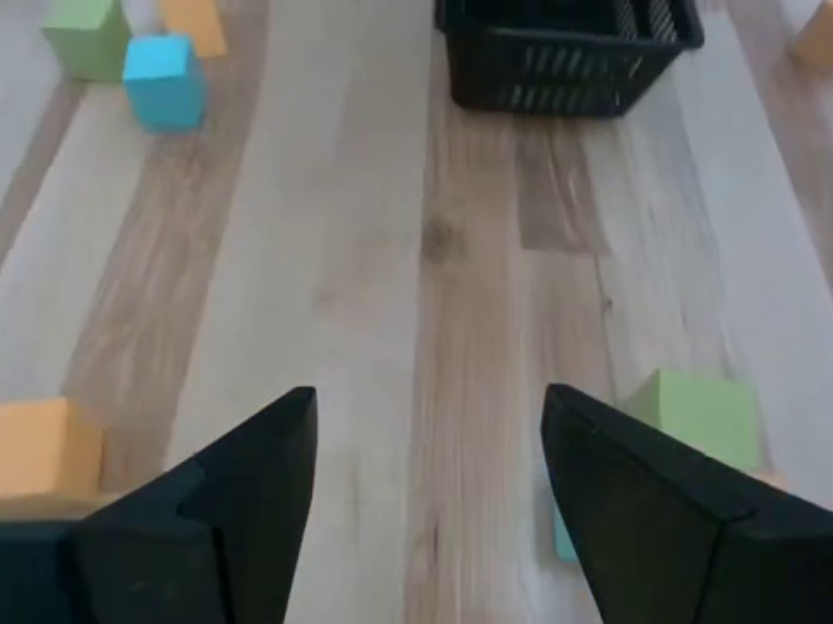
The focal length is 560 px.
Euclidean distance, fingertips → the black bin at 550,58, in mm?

206 millimeters

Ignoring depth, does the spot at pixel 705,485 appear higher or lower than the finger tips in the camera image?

lower

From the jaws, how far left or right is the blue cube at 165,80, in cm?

10.9 centimeters to the left

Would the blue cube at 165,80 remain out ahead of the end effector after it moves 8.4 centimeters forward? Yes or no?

yes

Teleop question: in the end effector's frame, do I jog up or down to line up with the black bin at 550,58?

up

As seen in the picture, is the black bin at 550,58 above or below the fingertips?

above

